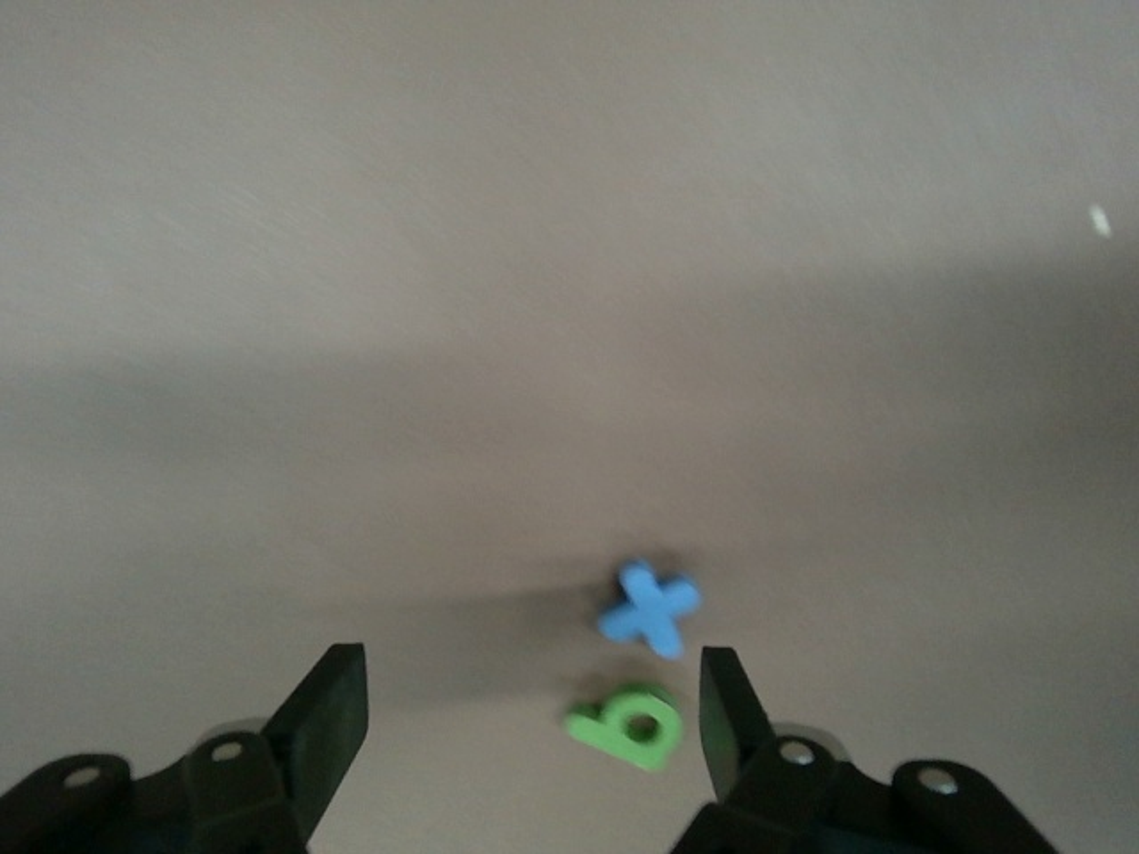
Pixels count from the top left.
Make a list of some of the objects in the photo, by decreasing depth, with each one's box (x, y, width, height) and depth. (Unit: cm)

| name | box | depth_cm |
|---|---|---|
| green letter toy | [564, 685, 119, 85] | 21.5 |
| blue x-shaped toy | [598, 560, 103, 98] | 20.0 |

